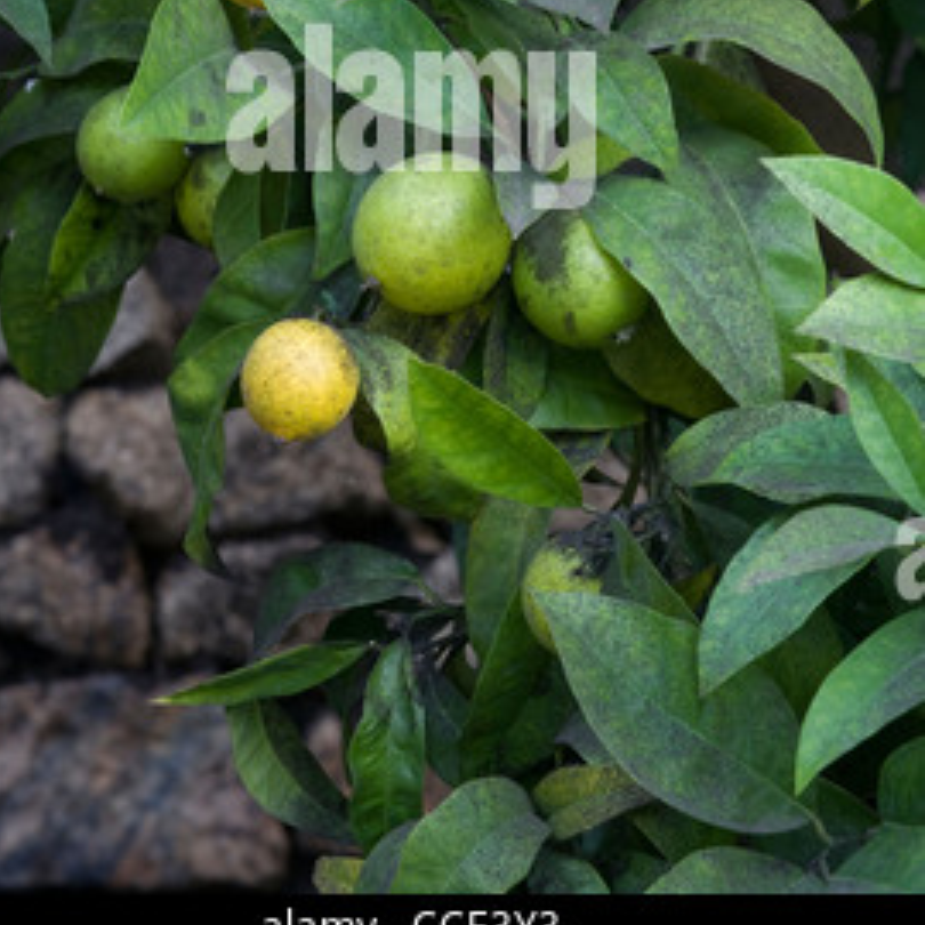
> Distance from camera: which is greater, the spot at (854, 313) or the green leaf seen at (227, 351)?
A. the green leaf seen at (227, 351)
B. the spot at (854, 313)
A. the green leaf seen at (227, 351)
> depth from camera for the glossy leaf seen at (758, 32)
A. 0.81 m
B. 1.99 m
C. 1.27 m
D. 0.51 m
C. 1.27 m
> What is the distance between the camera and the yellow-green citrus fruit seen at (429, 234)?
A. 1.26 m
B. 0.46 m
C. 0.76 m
A. 1.26 m
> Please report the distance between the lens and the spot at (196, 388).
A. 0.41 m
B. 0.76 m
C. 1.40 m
C. 1.40 m
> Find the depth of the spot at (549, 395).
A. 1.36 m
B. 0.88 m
A. 1.36 m
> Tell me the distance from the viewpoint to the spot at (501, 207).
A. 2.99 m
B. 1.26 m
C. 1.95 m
B. 1.26 m
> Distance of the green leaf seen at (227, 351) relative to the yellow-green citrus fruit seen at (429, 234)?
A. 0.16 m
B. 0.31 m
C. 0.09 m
A. 0.16 m
